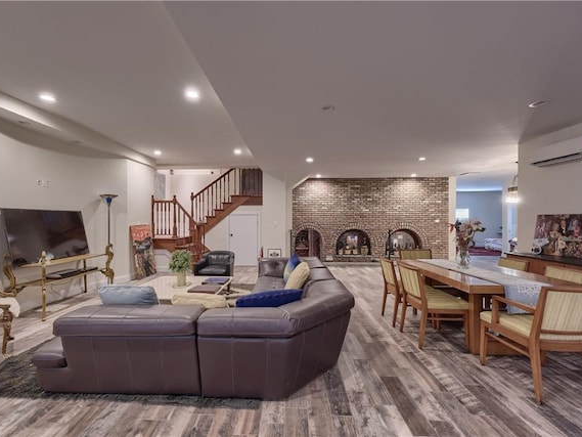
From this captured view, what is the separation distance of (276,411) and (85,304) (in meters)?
4.12

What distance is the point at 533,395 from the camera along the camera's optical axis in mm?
2344

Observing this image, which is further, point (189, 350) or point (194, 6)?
point (189, 350)

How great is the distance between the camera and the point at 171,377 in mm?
2161

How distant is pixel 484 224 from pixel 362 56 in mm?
14264

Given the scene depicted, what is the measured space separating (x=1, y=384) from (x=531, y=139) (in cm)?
705

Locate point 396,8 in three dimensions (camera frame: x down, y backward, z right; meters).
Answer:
(-1.20, -1.68, 0.60)

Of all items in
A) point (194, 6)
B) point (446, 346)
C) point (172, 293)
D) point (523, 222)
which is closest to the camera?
point (194, 6)

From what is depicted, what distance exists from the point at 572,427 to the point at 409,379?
1.01 metres

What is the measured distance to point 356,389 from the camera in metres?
2.40

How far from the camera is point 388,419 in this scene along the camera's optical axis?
205 cm

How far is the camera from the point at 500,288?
2841 mm

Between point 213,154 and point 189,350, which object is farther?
point 213,154

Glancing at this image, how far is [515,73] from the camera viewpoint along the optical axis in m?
2.46

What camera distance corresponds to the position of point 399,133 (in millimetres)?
4220

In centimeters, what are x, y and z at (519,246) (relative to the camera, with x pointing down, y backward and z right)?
(47, -513, 390)

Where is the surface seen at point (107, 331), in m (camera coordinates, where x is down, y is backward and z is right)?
(0.82, -2.07, -1.34)

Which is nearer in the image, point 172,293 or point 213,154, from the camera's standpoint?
point 172,293

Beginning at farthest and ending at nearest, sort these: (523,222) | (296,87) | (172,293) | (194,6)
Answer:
(523,222), (172,293), (296,87), (194,6)

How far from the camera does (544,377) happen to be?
265 centimetres

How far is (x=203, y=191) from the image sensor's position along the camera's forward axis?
28.2ft

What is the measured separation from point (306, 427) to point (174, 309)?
1.24 m

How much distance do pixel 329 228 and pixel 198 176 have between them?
4766 millimetres
